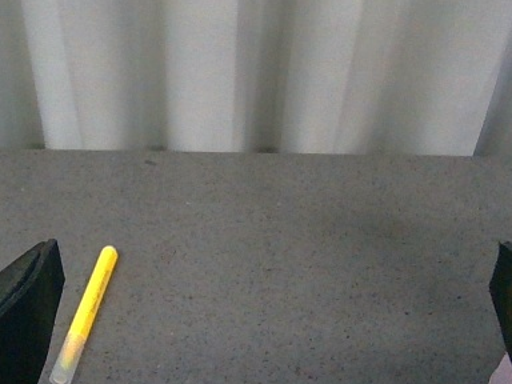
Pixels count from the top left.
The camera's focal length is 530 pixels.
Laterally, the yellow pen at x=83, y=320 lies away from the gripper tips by 0.117 meters to the left.
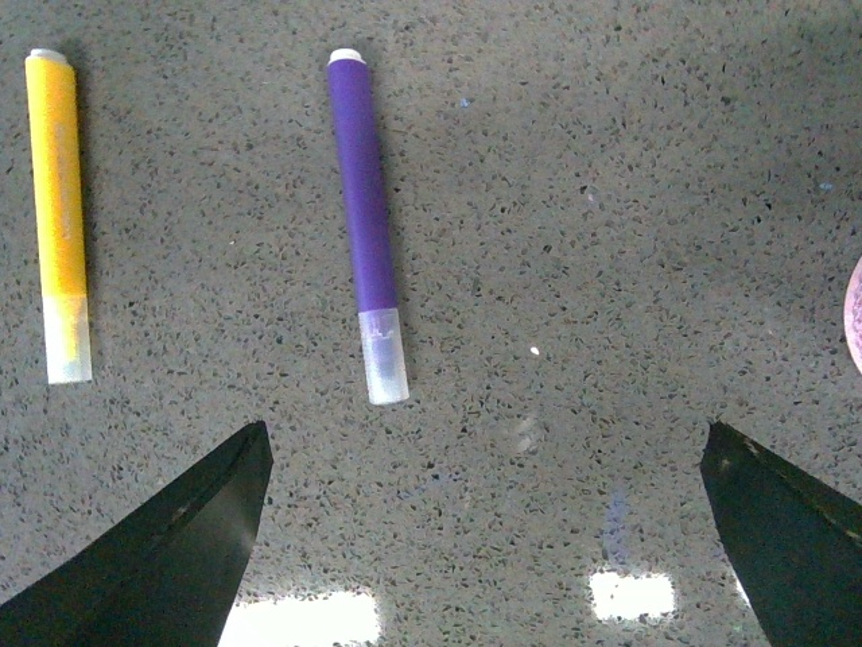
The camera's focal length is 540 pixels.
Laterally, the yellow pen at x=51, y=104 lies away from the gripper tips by 0.157 meters to the left.
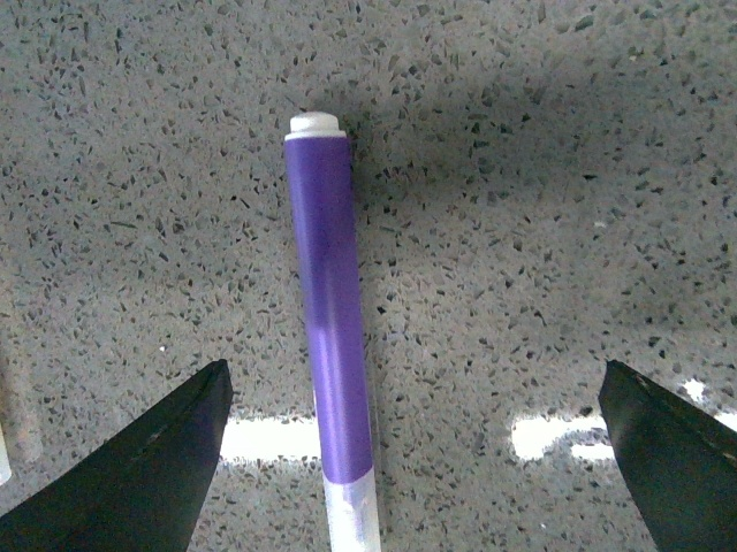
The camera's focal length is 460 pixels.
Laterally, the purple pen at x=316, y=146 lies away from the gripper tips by 0.021 meters to the left.
